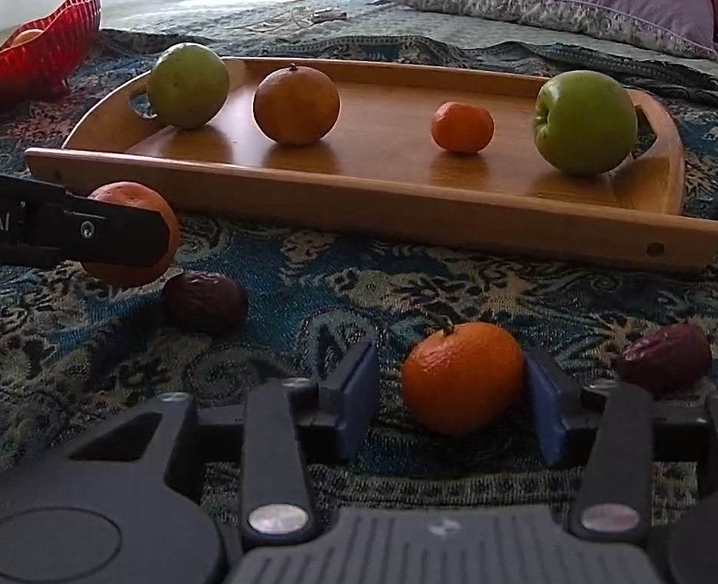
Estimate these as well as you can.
Given point [133, 104] and point [450, 423], return the one farther from the camera.
Point [133, 104] lies farther out.
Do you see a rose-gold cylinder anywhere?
No
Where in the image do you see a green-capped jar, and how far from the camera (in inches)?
I can't answer that: there isn't a green-capped jar in the photo.
red bowl visible?
Yes
